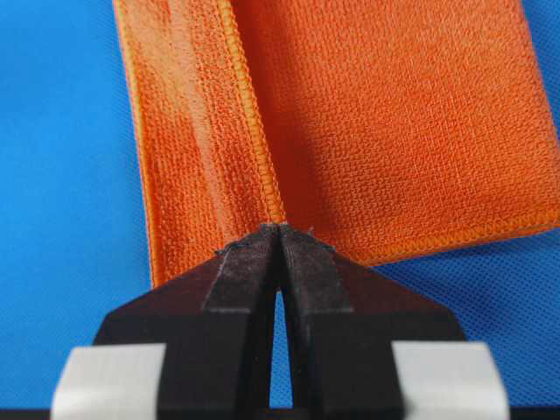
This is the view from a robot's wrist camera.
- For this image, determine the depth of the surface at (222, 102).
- 18.6 cm or so.
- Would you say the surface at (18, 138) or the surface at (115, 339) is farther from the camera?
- the surface at (18, 138)
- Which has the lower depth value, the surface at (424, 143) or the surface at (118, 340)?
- The surface at (118, 340) sits closer.
